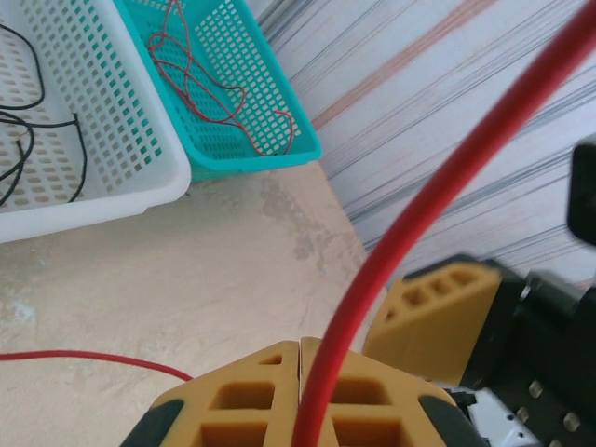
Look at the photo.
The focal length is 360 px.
Query: When you look at this photo, can you tell me which of the two, the spot at x=423, y=174 or the spot at x=42, y=309, is positioned farther away from the camera that took it? Reply in plain English.
Result: The spot at x=423, y=174 is farther.
Query: What is the depth value of the spot at x=371, y=32? No need to be exact. Reply in plain English.
Result: Somewhere near 28in.
Query: What's the z-distance of the spot at x=158, y=77 from the camera? No need to be exact. Reply in plain English.
Result: The camera is 14in from the spot at x=158, y=77.
